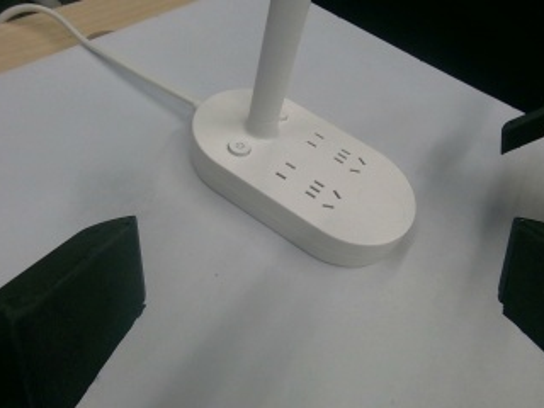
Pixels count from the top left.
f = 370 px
Operator: Between the spot at (361, 152) and the spot at (22, 388), which is at greater depth? Reply in plain English.
Robot: the spot at (361, 152)
Operator: Depth to the spot at (155, 221), please. A rough figure will do. Reply in plain English.
Robot: Close to 25 cm.
Operator: Given the spot at (2, 264) and the spot at (335, 29), return the one closer to the camera. Reply in plain English.
Robot: That would be the spot at (2, 264).
